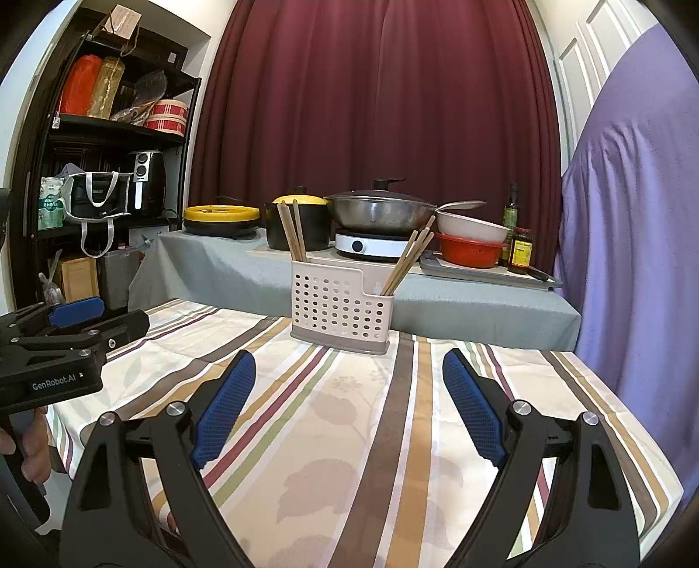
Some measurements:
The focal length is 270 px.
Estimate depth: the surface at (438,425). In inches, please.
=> approximately 11.0 inches
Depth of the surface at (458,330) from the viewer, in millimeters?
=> approximately 574 millimeters
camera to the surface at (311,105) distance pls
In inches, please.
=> approximately 41.4 inches
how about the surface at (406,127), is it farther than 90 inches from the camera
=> no
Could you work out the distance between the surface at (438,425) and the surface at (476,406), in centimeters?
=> approximately 23.8 centimeters
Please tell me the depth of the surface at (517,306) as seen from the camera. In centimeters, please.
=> approximately 53.0 centimeters
